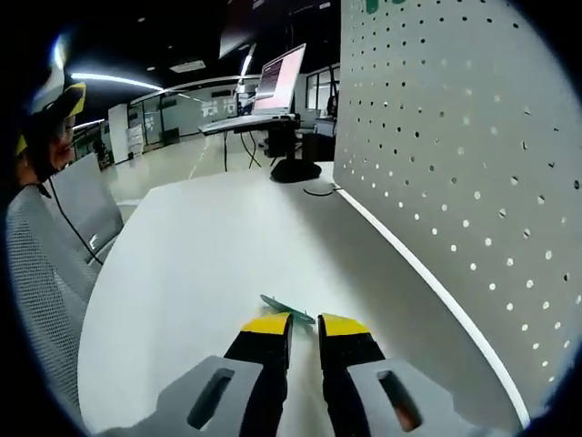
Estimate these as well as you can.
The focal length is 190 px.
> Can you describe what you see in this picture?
My gripper is over a table with a small, thin object on it, beside an upright panel full of holes, with an open laptop on a stand further back in an indoor workspace.
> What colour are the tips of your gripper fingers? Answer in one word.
Yellow
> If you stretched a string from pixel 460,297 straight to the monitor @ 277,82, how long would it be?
Close to 71.6 cm.
